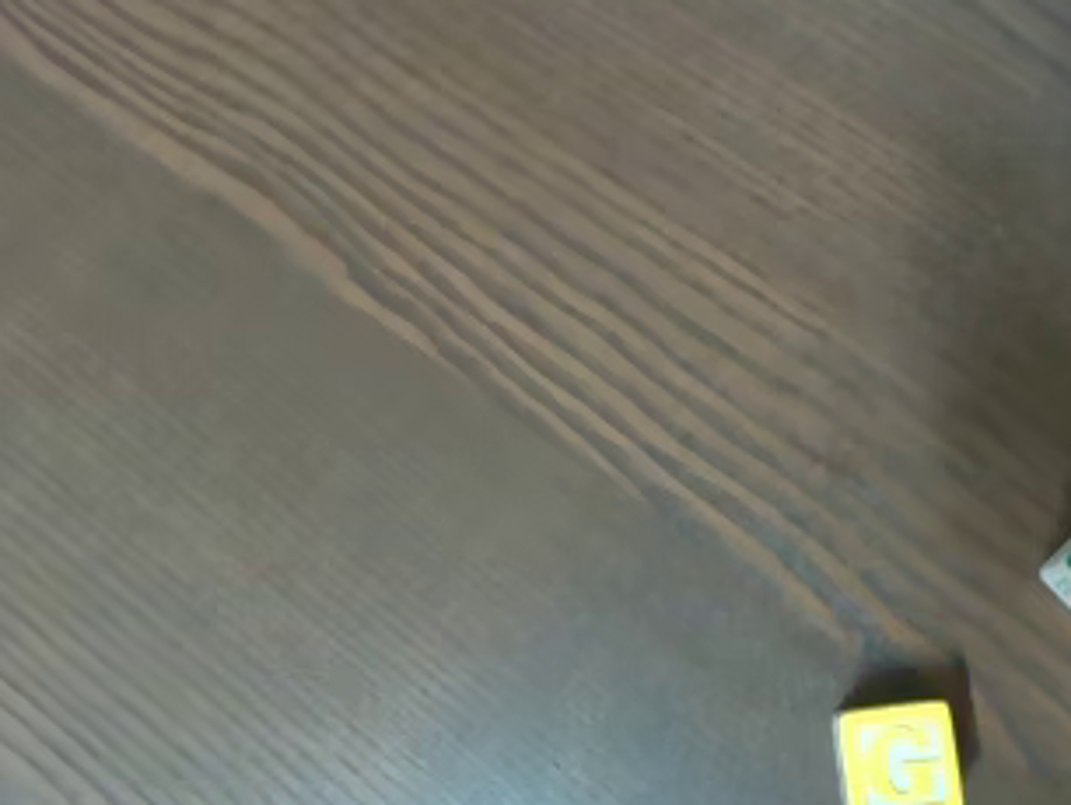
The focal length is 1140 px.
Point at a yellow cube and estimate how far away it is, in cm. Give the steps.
Pixel: (894, 754)
Opposite edges: (842, 771), (957, 757)
Size in pixels = √((957 − 842)² + (771 − 757)²) = 116 px
Physical size ≈ 3.1 cm
Depth = focal length × physical size ÷ size in pixels = 1140 × 3.1 ÷ 116 = 30.5 cm
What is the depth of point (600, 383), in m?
0.358
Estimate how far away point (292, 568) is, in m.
0.355
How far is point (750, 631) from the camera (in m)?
0.342
